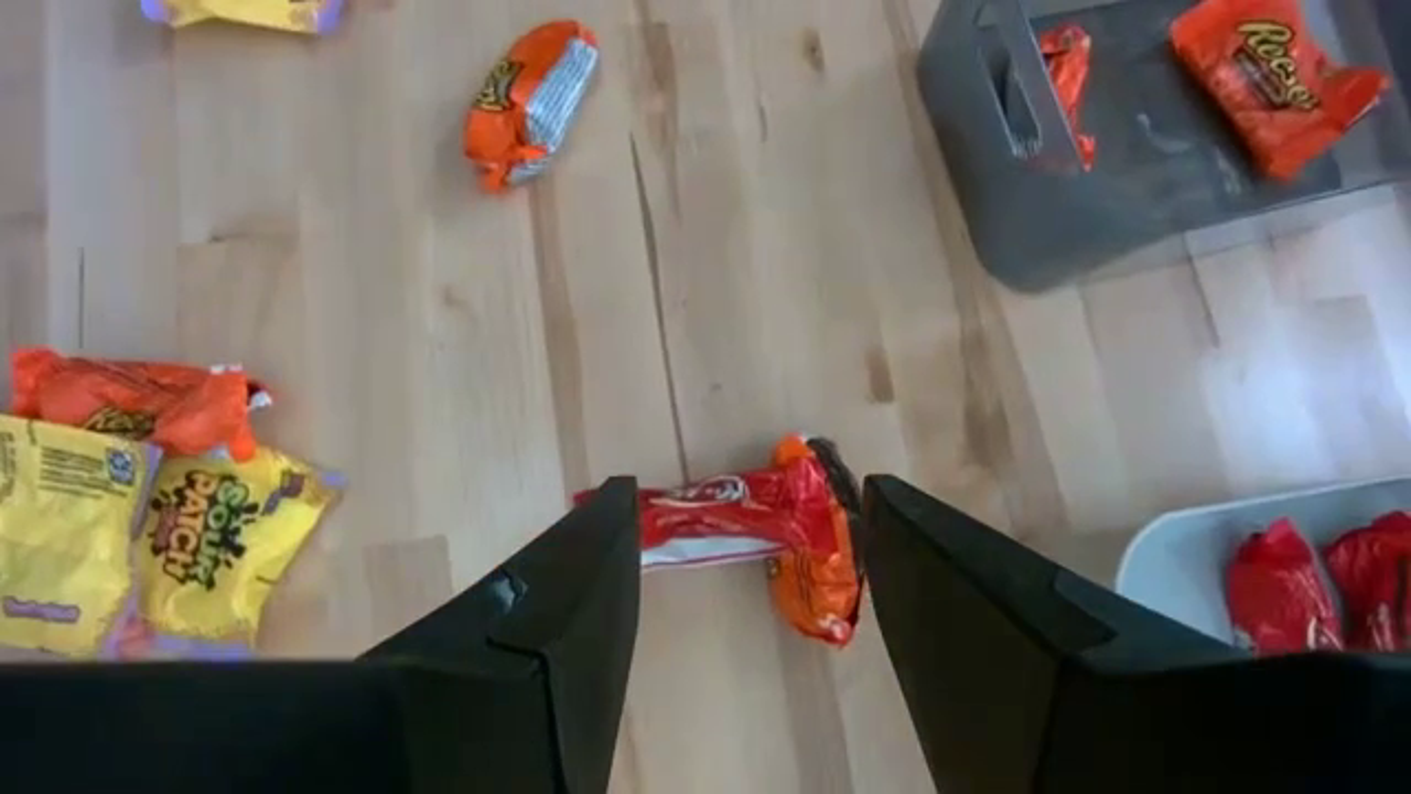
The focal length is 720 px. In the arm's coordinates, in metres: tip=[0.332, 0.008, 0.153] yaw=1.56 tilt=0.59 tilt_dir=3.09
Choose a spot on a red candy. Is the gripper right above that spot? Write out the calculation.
Red candy: at (739, 519)
Where the gripper would land: (719, 537)
Offset right in the image ≈ 0.007 m
Offset up in the image ≈ 0.006 m
Image right, in the arm's axes = (cos(yaw), sin(yaw)) = (cos(1.56), sin(1.56)) = (0.011, 1.000)
Image up, in the arm's axes = (-sin(yaw), cos(yaw)) = (-1.000, 0.011)
Move = offset right * image right + offset up * image up = 0.007 * (0.011, 1.000) + 0.006 * (-1.000, 0.011) = (-0.006, 0.007) m
Goal = tip + move = (0.332, 0.008) + (-0.006, 0.007) = (0.326, 0.015) m
Length of the move = sqrt((-0.006)^2 + 0.007^2) = 0.009 m
Lined up (within 0.02 m)? 0.009 < 0.02, so yes
